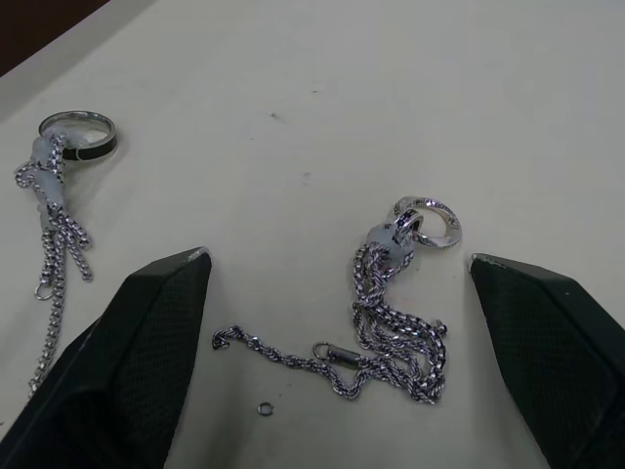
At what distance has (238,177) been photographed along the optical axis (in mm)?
119

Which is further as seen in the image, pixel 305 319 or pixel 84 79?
pixel 84 79

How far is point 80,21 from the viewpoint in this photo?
0.180 m

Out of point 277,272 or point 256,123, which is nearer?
point 277,272

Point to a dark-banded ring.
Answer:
(77, 134)

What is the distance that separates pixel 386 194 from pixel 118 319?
0.080m

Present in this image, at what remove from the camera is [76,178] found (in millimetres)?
118

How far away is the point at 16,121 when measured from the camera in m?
0.135

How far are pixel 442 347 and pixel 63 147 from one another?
0.120m

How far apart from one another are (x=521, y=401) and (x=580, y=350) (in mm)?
23

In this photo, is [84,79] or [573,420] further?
[84,79]

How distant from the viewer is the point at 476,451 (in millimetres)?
77

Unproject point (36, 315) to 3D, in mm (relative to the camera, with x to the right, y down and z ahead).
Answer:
(-65, 20, 90)

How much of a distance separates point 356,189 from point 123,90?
0.101 metres

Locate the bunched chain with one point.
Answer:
(391, 336)

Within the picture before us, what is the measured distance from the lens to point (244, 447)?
0.078 metres

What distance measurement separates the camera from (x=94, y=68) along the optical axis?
0.157 metres

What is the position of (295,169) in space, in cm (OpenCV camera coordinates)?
(-0.5, -2.0, 12.2)

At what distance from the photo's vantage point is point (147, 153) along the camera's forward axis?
0.125 m
